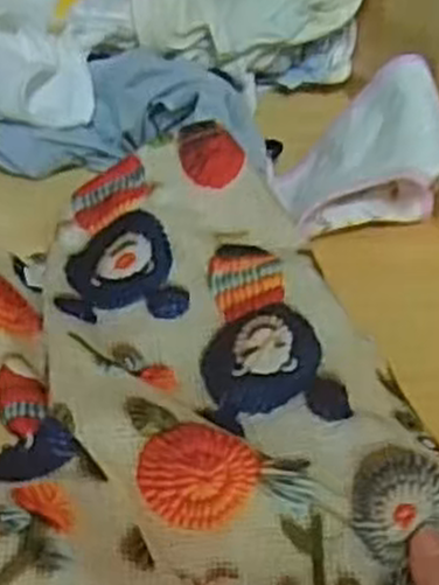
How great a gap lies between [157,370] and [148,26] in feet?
1.043

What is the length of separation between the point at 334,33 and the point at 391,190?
0.594 ft

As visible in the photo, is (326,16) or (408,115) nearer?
(408,115)

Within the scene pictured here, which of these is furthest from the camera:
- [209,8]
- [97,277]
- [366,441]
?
[209,8]

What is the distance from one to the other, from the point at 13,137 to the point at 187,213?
15.9cm

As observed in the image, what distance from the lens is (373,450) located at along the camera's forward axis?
405 millimetres

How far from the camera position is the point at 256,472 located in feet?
1.255

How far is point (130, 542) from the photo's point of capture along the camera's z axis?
347 mm

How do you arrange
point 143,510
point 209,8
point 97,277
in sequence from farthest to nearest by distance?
point 209,8 > point 97,277 > point 143,510

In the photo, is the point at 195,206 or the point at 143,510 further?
the point at 195,206

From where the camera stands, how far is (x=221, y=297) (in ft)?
1.546

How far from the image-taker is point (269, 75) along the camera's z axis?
28.03 inches

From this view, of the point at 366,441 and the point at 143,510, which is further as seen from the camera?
the point at 366,441

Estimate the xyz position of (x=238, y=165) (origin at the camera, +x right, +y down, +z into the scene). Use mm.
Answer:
(10, -68, 510)

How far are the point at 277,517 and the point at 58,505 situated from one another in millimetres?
95

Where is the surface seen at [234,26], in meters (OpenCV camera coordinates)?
(0.009, -0.181, 0.659)

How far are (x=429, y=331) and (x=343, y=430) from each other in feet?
0.427

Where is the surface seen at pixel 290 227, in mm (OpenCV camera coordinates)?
(37, -34, 496)

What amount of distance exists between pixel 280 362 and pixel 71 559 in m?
0.156

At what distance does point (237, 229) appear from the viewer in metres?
0.500

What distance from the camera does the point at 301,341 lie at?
1.468 feet

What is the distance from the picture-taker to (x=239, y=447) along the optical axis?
0.386 meters

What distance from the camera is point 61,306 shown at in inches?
18.35
